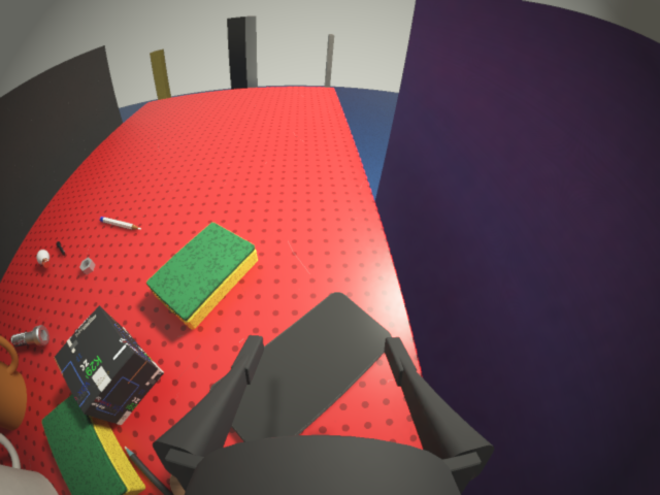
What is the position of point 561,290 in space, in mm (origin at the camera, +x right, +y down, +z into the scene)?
(305, 56, 261)

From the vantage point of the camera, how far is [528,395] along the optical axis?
291 mm

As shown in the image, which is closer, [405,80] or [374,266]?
[374,266]

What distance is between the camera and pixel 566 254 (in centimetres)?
25.4

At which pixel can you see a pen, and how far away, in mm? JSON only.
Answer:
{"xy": [149, 473], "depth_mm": 128}

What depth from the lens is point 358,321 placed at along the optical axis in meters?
0.245

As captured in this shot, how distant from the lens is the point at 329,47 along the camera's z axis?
1.589 meters

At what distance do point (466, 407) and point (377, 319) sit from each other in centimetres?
40.9

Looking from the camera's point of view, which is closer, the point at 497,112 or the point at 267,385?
the point at 267,385

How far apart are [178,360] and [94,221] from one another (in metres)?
0.297

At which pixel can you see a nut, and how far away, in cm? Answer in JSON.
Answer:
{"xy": [87, 266], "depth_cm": 24.8}

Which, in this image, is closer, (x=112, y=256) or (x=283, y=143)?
(x=112, y=256)

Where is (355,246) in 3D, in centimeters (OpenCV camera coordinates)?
(3.0, -0.1, 31.7)

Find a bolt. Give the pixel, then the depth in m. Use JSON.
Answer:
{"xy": [39, 334], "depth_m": 0.167}

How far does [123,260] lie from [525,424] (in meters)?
0.626

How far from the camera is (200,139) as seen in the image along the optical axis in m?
0.482

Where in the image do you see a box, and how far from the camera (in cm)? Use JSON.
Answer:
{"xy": [106, 368], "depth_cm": 14.1}

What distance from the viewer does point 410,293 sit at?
790 millimetres

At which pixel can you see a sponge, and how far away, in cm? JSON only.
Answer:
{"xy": [202, 273], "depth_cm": 24.4}

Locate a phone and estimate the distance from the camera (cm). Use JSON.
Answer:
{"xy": [308, 368], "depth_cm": 21.1}

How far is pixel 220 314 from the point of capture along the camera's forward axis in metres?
0.246

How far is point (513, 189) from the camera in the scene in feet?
1.167

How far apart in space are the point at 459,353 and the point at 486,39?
0.638 m
